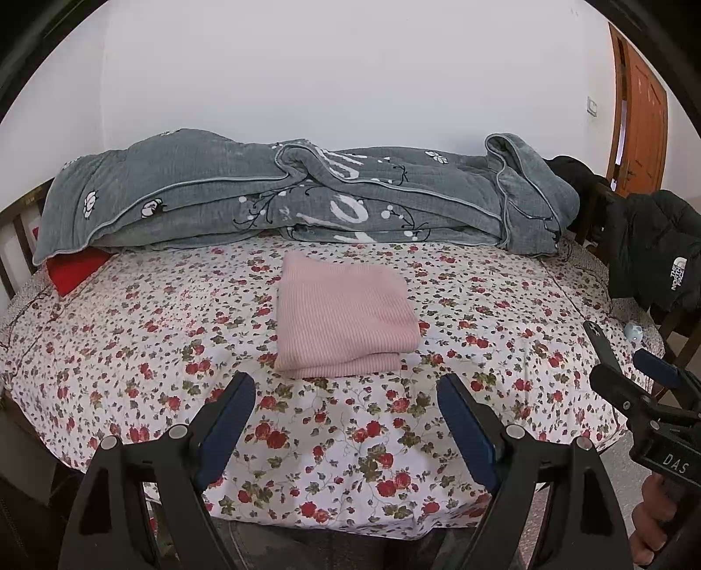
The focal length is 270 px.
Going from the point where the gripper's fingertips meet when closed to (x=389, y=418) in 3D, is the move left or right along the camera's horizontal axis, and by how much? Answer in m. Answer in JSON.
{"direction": "right", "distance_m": 0.052}

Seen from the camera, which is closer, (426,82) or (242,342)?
(242,342)

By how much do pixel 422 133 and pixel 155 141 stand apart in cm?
88.7

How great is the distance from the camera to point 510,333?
39.5cm

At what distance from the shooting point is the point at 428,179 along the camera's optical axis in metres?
0.658

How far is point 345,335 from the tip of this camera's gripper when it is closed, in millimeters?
201

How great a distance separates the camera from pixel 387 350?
0.326 meters

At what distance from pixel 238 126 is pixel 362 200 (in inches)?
21.47

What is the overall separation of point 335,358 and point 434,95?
95.6 centimetres

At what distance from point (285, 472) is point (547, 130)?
1446mm

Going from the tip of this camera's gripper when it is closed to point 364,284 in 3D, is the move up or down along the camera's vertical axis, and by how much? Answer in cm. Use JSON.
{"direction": "up", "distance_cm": 6.8}

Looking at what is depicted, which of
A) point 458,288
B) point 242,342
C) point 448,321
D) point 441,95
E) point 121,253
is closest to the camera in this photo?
point 242,342

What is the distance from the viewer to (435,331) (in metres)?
0.415

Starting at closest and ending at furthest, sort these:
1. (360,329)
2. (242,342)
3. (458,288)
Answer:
(360,329), (242,342), (458,288)

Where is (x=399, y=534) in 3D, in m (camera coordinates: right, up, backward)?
(0.067, -0.288, -0.242)

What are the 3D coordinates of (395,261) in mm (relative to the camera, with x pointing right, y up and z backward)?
(114, 100, -609)

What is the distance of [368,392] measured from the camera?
32.5 cm

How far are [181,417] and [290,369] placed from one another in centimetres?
16.4

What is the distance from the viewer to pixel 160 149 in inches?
20.41

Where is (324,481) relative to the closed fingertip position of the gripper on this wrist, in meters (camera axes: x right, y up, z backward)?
(-0.024, -0.164, -0.127)

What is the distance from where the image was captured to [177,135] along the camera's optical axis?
0.558 meters

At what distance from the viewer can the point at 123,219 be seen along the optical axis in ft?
1.611

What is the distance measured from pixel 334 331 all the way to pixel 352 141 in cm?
76.3

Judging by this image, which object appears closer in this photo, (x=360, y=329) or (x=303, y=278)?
(x=360, y=329)

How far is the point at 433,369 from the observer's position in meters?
0.352

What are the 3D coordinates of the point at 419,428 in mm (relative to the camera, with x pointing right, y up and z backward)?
(88, -148, -291)

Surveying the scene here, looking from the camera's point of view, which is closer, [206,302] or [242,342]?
[242,342]
